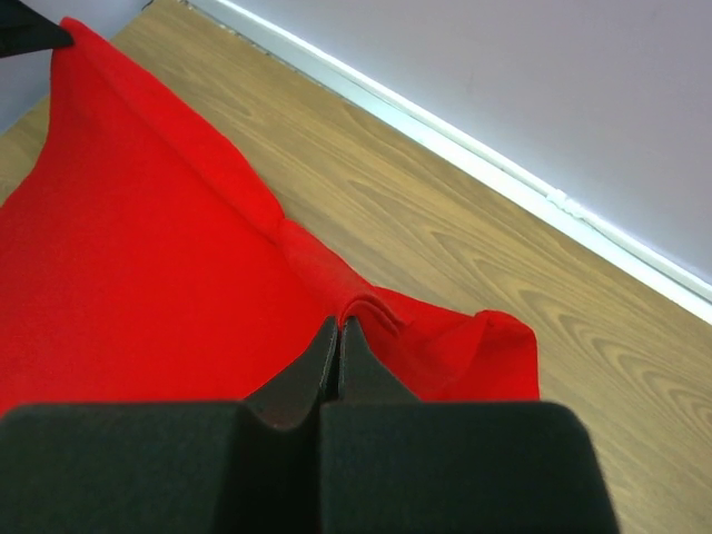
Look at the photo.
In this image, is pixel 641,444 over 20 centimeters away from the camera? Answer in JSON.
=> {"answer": true}
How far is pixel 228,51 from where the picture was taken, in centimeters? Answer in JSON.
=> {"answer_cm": 52.4}
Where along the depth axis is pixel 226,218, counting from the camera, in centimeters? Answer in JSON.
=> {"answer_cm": 42.6}
